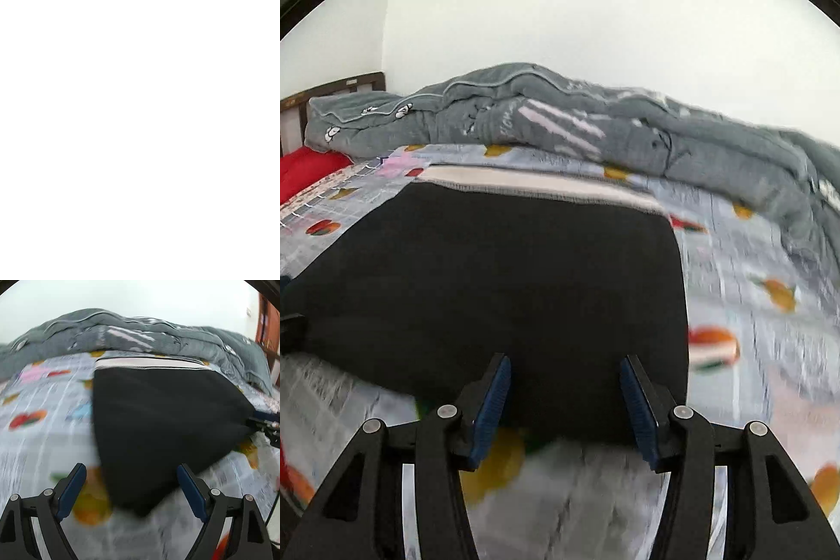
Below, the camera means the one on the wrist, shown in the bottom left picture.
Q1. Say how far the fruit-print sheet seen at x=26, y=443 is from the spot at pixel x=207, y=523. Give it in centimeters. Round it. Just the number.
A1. 21

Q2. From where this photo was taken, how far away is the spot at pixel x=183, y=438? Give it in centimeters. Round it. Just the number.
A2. 14

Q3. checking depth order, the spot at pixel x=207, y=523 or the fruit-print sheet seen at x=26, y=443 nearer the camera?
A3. spot at pixel x=207, y=523

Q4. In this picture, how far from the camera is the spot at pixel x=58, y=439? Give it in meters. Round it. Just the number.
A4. 0.14

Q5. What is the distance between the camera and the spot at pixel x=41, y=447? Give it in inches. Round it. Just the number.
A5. 5

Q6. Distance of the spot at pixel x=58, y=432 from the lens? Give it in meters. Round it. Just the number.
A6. 0.15

